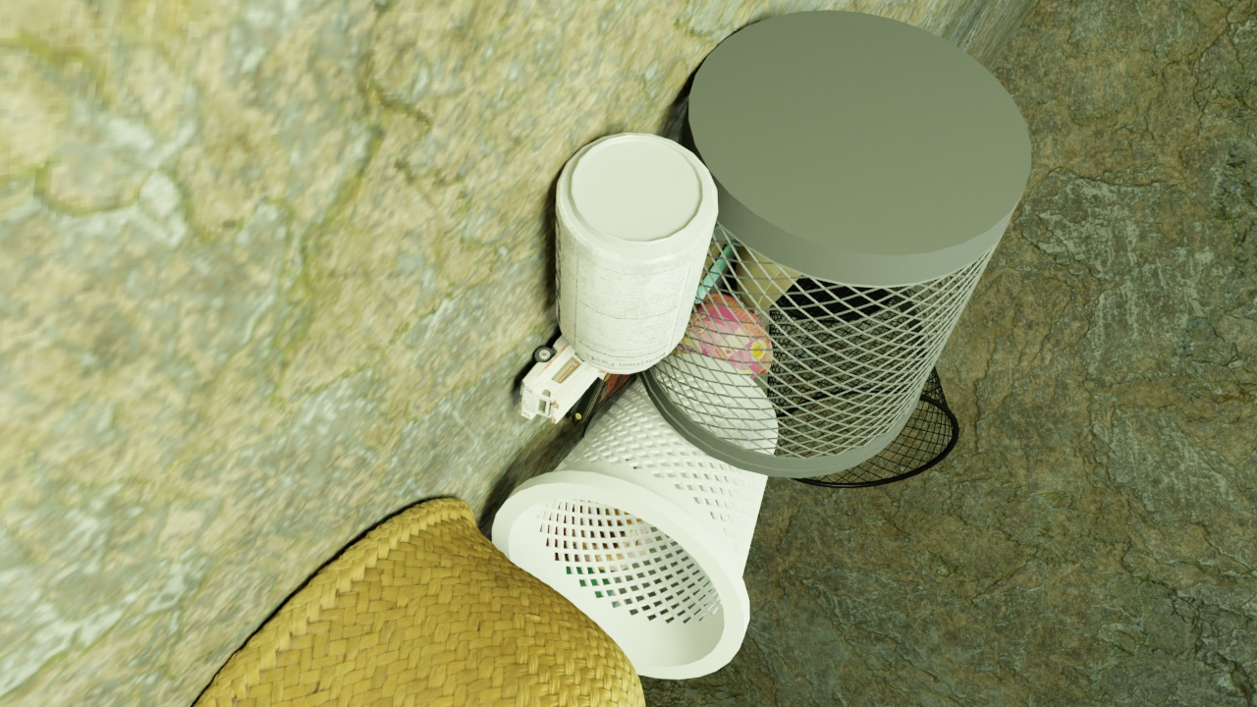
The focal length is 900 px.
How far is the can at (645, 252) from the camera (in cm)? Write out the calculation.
Edge pixels: (635, 132), (635, 372)
True size ≈ 12.9 cm
Size in the image = 372 - 132 = 240 px
Distance = focal length * true size / size in the image = 900 * 12.9 / 240 = 48.4 cm
